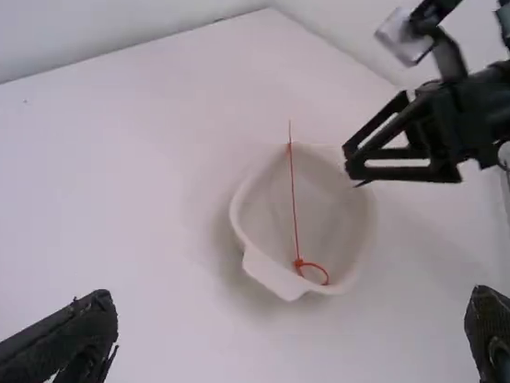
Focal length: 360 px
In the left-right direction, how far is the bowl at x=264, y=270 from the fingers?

left: 2.2 cm

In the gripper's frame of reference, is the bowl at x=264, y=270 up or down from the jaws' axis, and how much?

down: 13.1 cm

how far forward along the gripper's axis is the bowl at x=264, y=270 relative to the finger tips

16.7 cm

